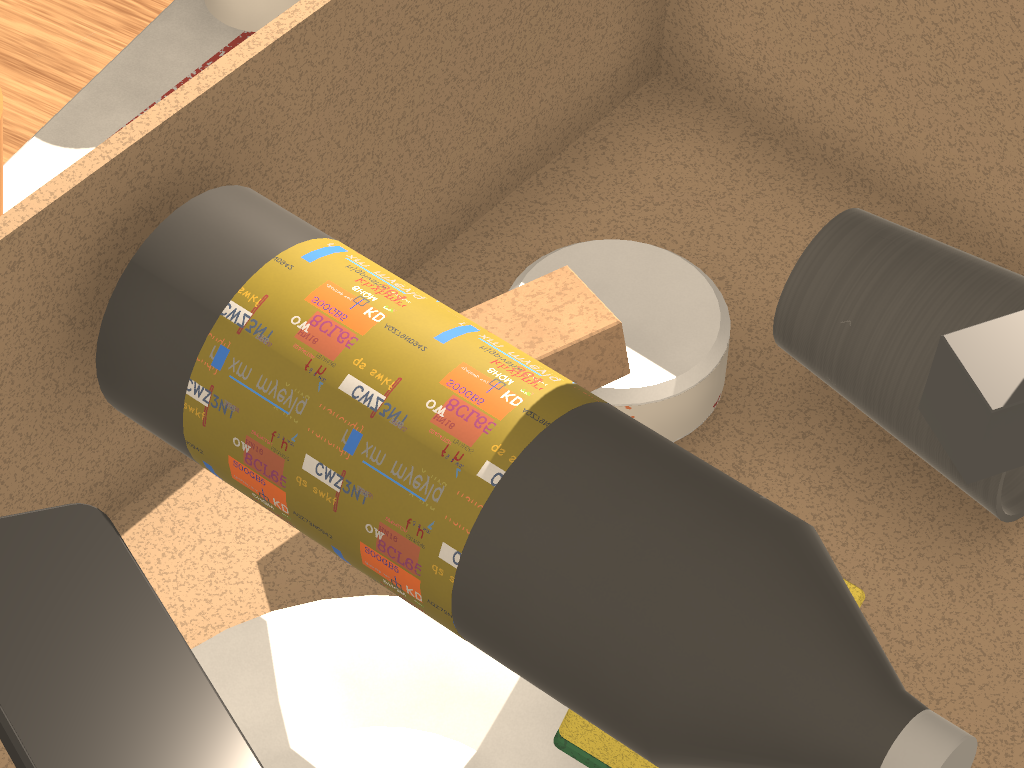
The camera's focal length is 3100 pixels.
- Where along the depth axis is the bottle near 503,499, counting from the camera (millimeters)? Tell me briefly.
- Around 944 mm.
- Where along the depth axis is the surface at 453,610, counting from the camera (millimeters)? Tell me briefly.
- Around 963 mm.
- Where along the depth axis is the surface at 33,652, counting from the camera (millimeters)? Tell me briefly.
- Around 939 mm.
